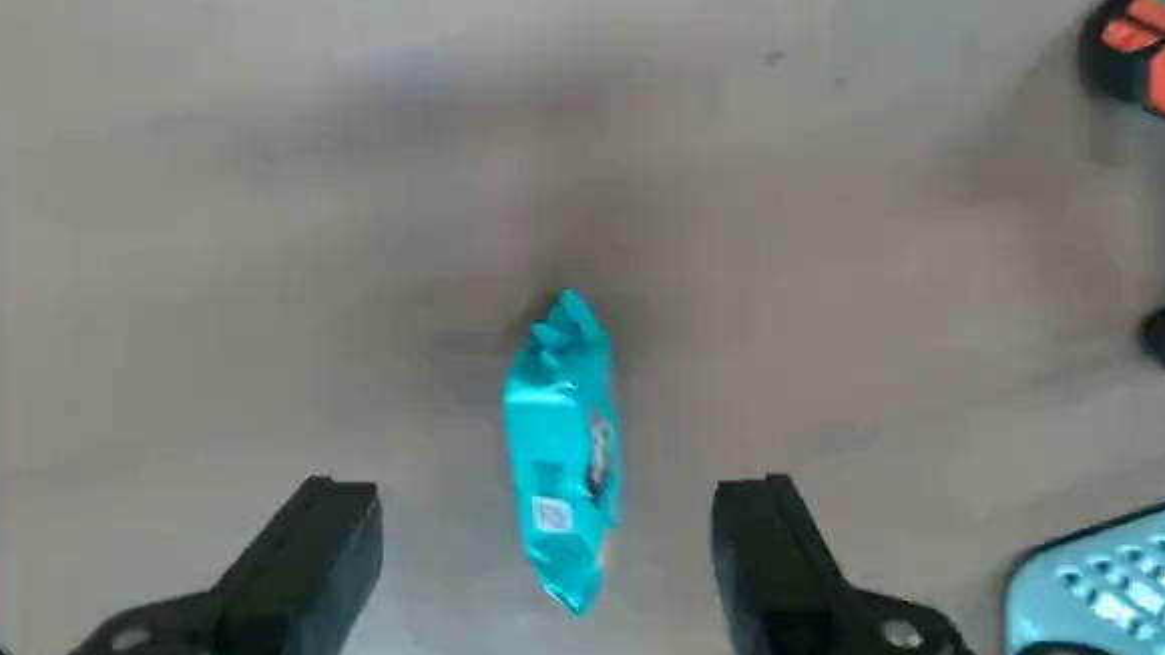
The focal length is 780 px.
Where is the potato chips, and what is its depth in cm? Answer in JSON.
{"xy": [565, 451], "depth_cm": 30.6}
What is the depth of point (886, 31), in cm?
33.8
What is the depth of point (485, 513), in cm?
36.1
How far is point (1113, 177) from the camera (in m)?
0.380
